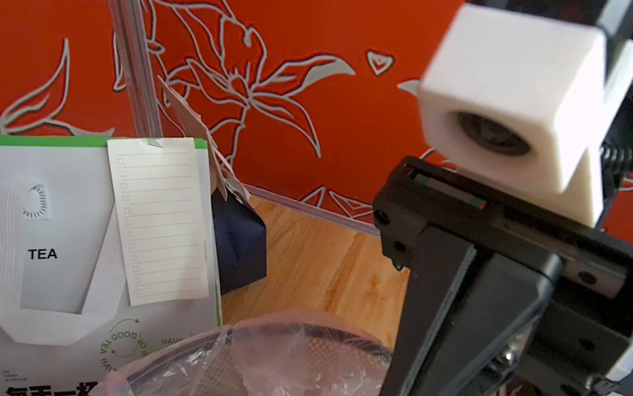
Input: How far back from the lens is the point at column 548, row 122 (inches)? No need to be exact.
Output: Around 3 inches
Input: How far back from the lens is the point at column 480, row 332 (inches)? No need to be exact.
Output: Around 5 inches
Input: How far back from the lens is the point at column 164, row 320 (inches)? No need to be exact.
Output: Around 16 inches
Input: How far back from the lens is the point at column 456, row 375 (inches)? No need to be exact.
Output: Around 5 inches
Input: How far back from the lens is the point at column 314, row 255 (inches)? No need to be exact.
Output: Around 26 inches
Input: How far back from the lens is the point at column 324, row 202 (inches)? No need to be exact.
Output: Around 33 inches
Input: From where this photo was taken, how far away is the point at column 500, row 36 (inches)? No need to be exact.
Output: Around 3 inches
Input: Any idea how far the point at column 164, row 320 is from the point at column 548, row 122 (inches)? No need to be exact.
Output: Around 15 inches
